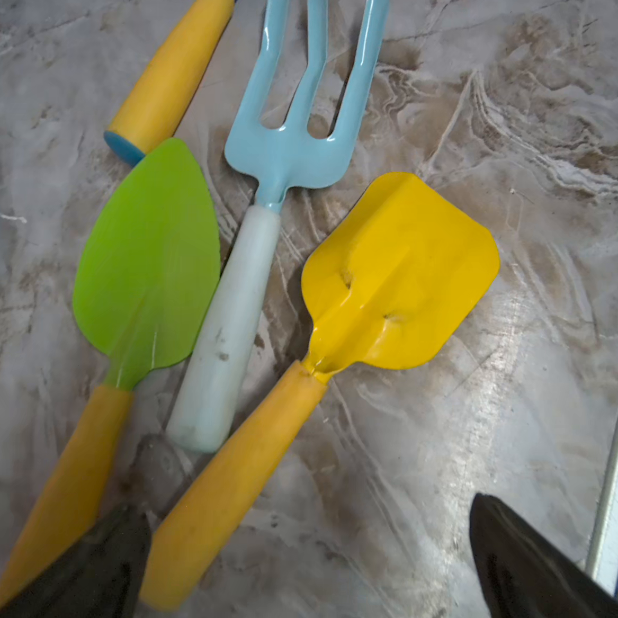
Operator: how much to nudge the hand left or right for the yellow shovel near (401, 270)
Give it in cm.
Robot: Approximately 3.8 cm right.
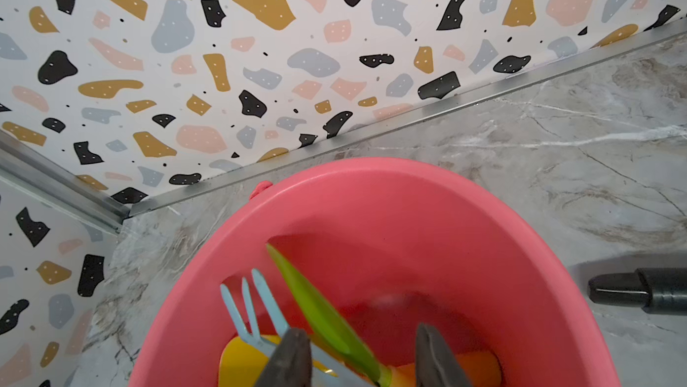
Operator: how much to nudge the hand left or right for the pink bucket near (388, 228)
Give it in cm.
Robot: Approximately 1.6 cm right.
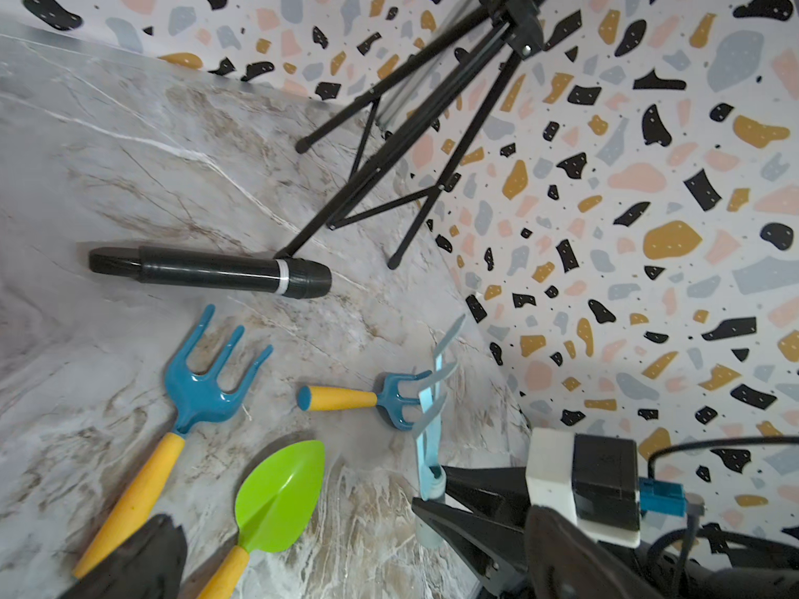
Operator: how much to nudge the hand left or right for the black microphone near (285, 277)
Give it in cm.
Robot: Approximately 7.6 cm left.
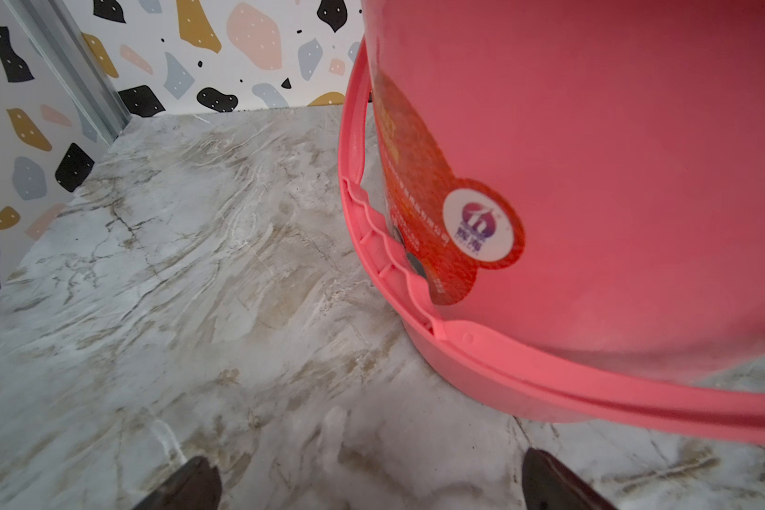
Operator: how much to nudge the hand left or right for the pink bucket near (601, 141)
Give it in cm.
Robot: Approximately 4.0 cm right.
